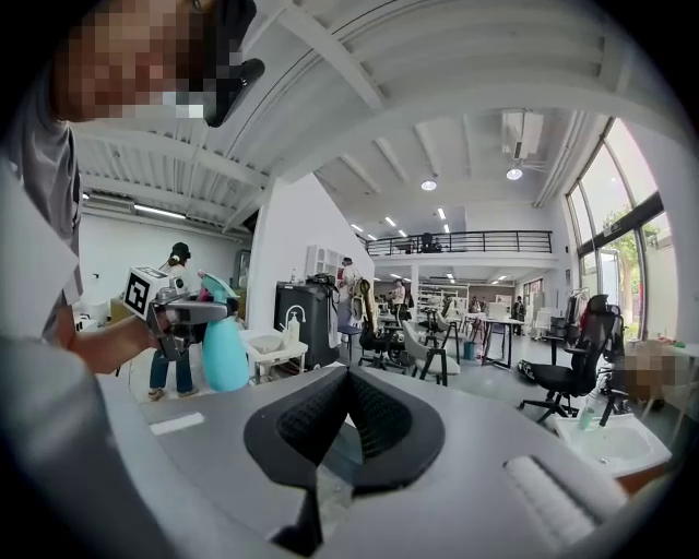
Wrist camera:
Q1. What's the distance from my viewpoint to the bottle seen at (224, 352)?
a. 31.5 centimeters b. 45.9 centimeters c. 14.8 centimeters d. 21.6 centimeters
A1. d

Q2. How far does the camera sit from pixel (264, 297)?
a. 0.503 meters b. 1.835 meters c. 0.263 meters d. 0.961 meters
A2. b

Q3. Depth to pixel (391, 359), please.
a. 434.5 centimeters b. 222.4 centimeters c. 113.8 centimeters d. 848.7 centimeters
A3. b

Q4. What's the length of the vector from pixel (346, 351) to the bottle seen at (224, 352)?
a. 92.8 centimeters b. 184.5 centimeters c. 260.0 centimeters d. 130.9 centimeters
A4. c

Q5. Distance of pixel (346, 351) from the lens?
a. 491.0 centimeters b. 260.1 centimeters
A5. b

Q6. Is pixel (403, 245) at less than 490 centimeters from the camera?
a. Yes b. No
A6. b

